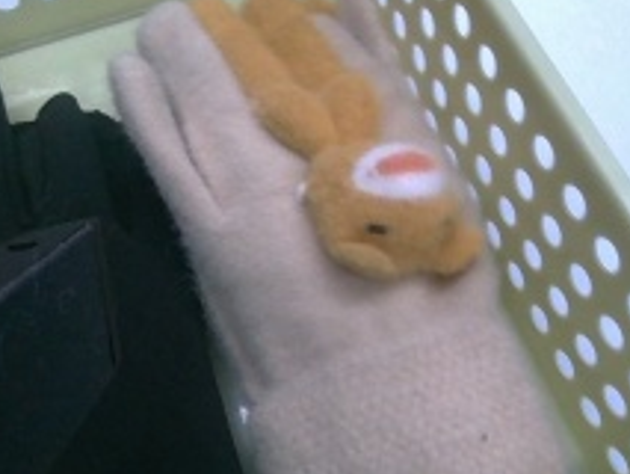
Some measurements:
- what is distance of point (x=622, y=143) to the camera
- Roughly 23.5 cm
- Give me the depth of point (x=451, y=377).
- Roughly 15.9 cm
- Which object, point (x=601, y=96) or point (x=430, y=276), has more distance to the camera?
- Point (x=601, y=96)
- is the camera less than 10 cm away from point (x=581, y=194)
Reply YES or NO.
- NO
